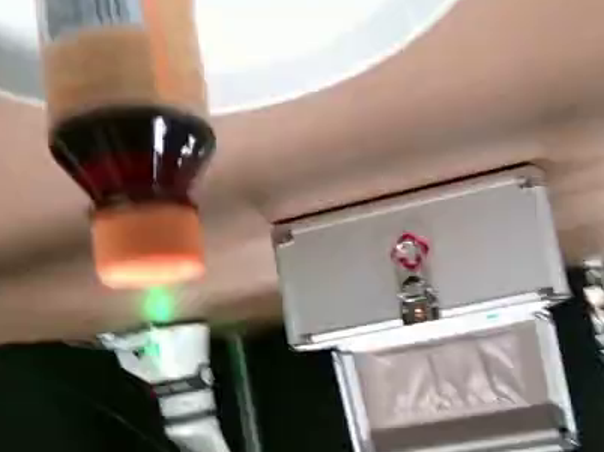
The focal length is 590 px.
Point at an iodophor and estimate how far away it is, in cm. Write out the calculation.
Pixel: (126, 102)
Edges: (48, 116), (207, 99)
Size in the image = √((207 − 48)² + (116 − 99)²) = 160 px
Actual size ≈ 4.2 cm
Depth = focal length × actual size ÷ size in the image = 590 × 4.2 ÷ 160 = 15.5 cm
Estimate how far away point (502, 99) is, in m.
0.352
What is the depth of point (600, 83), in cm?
35.4
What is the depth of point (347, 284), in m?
0.523
